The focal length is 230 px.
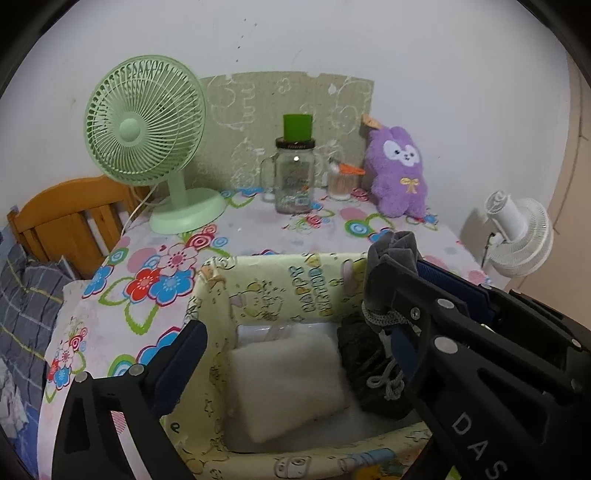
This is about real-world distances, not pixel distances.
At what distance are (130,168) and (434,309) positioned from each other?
0.391 meters

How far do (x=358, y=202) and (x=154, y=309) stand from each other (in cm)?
44.6

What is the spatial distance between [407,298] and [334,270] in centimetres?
11.0

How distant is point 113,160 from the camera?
237mm

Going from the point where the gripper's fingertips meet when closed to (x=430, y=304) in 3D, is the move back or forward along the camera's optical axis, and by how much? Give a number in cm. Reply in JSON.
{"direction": "back", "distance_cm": 5.7}

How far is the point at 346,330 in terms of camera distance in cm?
20.4

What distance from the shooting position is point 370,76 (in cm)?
37.6

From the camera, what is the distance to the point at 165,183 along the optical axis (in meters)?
0.500

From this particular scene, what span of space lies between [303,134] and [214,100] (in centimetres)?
24.3

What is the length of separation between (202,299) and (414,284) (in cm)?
13.9

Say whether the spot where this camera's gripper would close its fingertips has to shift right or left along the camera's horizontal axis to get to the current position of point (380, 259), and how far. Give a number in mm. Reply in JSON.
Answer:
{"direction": "right", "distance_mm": 43}

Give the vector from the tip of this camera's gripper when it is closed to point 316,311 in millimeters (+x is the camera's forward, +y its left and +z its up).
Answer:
(87, -19, -17)

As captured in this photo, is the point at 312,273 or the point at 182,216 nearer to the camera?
the point at 312,273

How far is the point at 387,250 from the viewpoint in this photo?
0.117m

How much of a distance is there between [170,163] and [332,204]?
1.083 feet

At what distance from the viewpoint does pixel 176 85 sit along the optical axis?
0.206 m

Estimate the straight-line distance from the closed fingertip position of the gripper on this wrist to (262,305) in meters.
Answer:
0.084

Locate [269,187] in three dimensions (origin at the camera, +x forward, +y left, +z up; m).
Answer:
(0.531, 0.068, 0.172)

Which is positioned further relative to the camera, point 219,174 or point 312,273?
point 219,174

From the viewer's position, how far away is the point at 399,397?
14.2 cm

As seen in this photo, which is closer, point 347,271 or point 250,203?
point 347,271

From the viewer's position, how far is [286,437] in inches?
5.88

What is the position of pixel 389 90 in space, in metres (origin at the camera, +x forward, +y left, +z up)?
(0.396, -0.218, 0.397)

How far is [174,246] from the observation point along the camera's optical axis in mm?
356

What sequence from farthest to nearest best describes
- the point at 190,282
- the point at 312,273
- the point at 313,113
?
the point at 313,113 > the point at 190,282 > the point at 312,273

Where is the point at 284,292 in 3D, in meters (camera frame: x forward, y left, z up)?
(0.199, 0.012, -0.030)

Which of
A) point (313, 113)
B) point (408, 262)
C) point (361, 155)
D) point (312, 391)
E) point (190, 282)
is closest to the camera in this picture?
point (408, 262)
